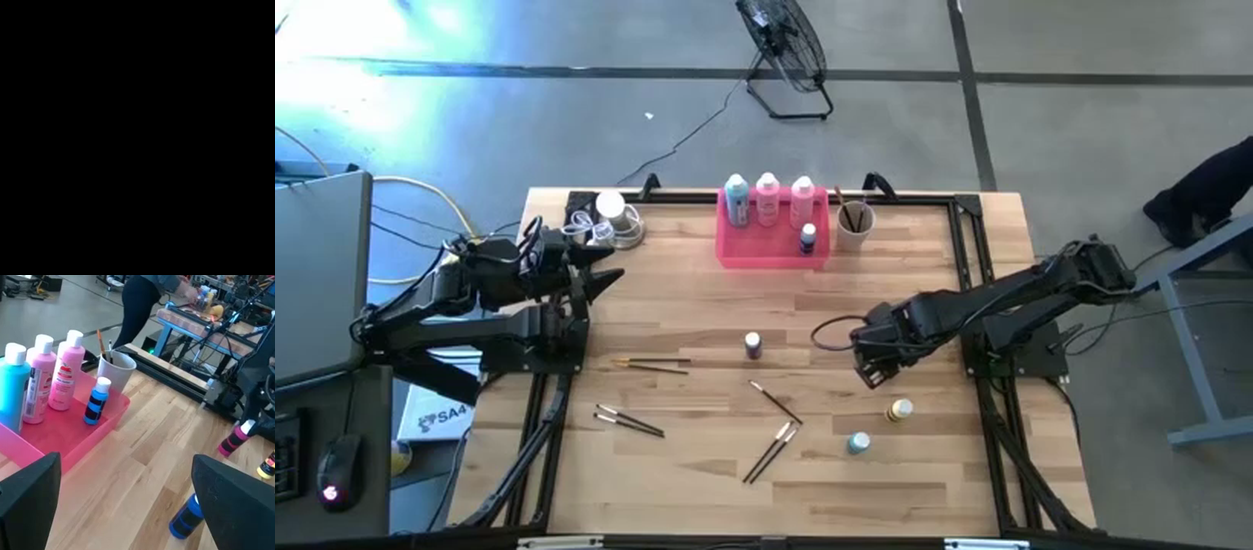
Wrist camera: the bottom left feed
end effector to the blue tiny bottle at (x=99, y=401) axial = 0.402 metres.
the blue tiny bottle at (x=99, y=401) left or right of hand = Left.
